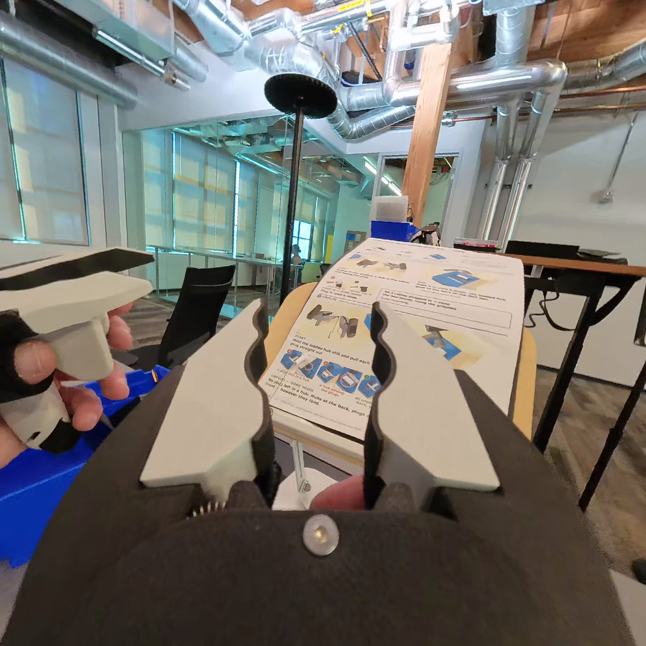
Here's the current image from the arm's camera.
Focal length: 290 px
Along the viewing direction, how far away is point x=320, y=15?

~7.9 feet

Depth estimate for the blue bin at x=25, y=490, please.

~0.9 feet

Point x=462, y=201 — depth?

~11.5 feet

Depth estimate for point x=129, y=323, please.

~11.5 feet

